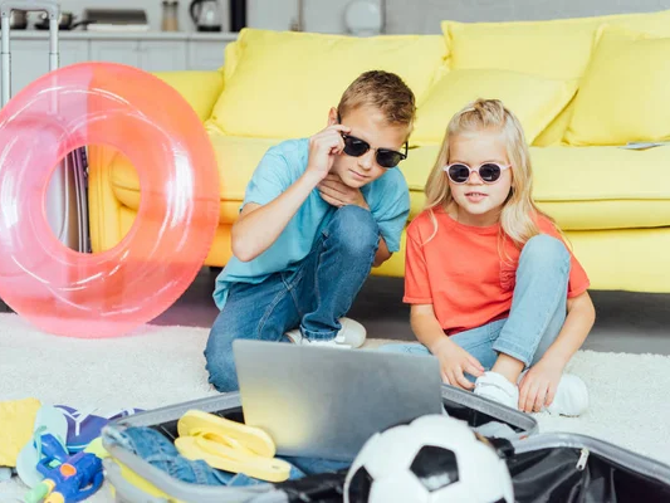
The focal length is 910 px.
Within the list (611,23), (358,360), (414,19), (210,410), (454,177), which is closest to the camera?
(358,360)

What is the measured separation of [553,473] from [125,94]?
1450 mm

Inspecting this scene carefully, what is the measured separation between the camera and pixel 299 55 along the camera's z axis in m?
2.97

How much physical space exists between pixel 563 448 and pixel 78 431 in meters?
0.75

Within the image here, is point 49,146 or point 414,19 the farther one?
point 414,19

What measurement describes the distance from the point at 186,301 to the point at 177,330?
1.55 feet

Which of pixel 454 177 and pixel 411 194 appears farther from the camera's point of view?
pixel 411 194

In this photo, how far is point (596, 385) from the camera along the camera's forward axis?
191 centimetres

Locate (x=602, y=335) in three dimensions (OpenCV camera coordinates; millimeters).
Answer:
(726, 227, 2449)

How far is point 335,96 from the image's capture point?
2.86 m

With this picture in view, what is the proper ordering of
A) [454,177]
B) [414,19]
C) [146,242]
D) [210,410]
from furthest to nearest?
[414,19] → [146,242] → [454,177] → [210,410]

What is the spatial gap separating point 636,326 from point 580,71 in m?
0.80

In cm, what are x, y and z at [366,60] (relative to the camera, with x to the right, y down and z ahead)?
(10, -61, 292)

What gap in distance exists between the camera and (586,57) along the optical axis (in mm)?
2776

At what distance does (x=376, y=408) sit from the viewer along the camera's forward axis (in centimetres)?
113

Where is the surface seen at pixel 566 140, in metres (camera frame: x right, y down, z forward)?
(0.69, -0.33, 2.68)

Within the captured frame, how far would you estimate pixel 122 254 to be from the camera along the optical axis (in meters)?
2.19

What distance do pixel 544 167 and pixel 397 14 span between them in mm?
2661

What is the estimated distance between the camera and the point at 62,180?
2.38 m

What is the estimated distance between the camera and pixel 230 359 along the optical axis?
5.98ft

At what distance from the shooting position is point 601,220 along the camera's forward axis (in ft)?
7.16

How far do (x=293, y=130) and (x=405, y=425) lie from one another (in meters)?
1.95

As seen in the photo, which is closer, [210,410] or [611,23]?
[210,410]
